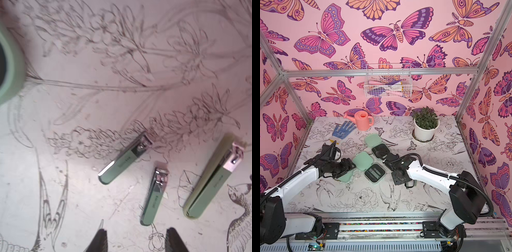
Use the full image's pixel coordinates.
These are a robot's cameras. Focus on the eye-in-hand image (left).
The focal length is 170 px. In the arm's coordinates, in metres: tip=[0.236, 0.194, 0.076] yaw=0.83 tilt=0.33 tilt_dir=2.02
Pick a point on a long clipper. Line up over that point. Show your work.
Long clipper: at (212, 176)
Spot straight below the gripper: (128, 185)
Offset right in the image ≈ 0.078 m
Offset up in the image ≈ 0.010 m
Image right, in the arm's axes = (cos(yaw), sin(yaw)) = (cos(0.83), sin(0.83)) = (0.675, 0.738)
Image up, in the arm's axes = (-sin(yaw), cos(yaw)) = (-0.738, 0.675)
Move = offset right × image right + offset up × image up = 0.078 × (0.675, 0.738) + 0.010 × (-0.738, 0.675) = (0.045, 0.064) m
Target = tip + move = (0.236, 0.194) + (0.045, 0.064) = (0.281, 0.258) m
Length of the move = √(0.045² + 0.064²) = 0.078 m
Lined up to begin with (within 0.02 m)? 0.078 ≥ 0.02, so no
